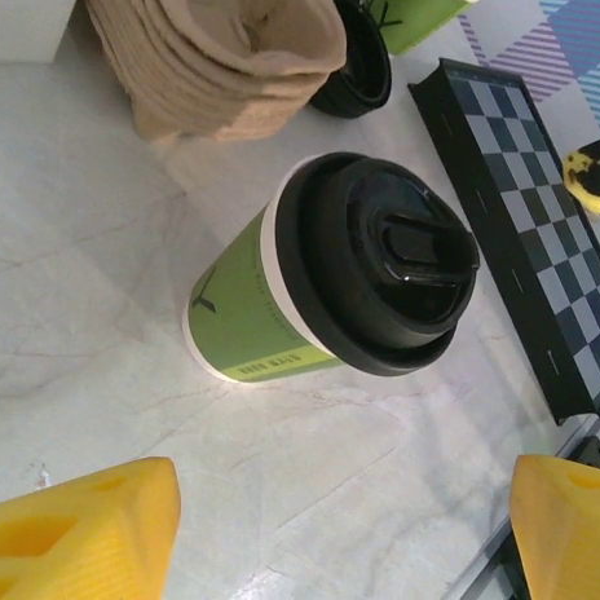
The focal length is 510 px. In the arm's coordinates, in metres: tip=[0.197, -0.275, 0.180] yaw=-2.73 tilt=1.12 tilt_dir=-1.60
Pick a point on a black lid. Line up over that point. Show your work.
Black lid: pixel (388, 257)
Where the gripper would land: (72, 529)
Gap right in the image ≈ 0.046 m
Gap up in the image ≈ 0.080 m
Image right, in the arm's axes = (cos(yaw), sin(yaw)) = (cos(-2.73), sin(-2.73)) = (-0.916, -0.400)
Image up, in the arm's axes = (-sin(yaw), cos(yaw)) = (0.400, -0.916)
Move = gap right * image right + gap up * image up = 0.046 * (-0.916, -0.400) + 0.080 * (0.400, -0.916) = (-0.010, -0.092) m
Target = tip + move = (0.197, -0.275) + (-0.010, -0.092) = (0.187, -0.367) m
Length of the move = sqrt((-0.010)^2 + (-0.092)^2) = 0.093 m
Lined up to begin with (within 0.02 m)? 0.093 >= 0.02, so no
